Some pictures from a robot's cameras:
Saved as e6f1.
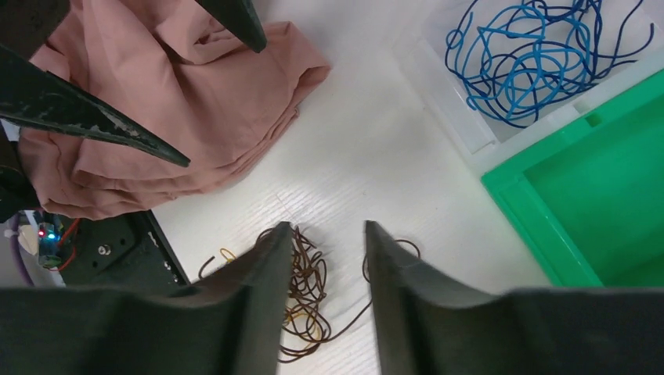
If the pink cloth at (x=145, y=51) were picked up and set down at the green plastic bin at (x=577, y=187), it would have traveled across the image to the right.
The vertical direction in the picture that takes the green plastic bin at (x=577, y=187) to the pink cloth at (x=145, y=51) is up.
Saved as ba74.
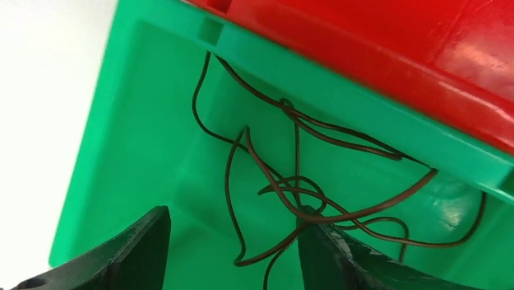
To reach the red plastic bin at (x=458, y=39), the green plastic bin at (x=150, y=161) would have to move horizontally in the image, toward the right.
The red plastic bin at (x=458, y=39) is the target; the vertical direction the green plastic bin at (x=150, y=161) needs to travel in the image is up.
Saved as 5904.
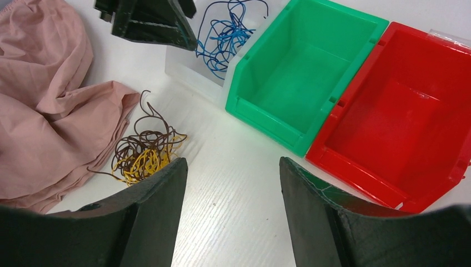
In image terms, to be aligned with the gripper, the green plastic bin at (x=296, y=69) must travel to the left.
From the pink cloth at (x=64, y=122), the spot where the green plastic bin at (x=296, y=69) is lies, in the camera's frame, 36.6 cm right, 7.9 cm up and 2.3 cm back.
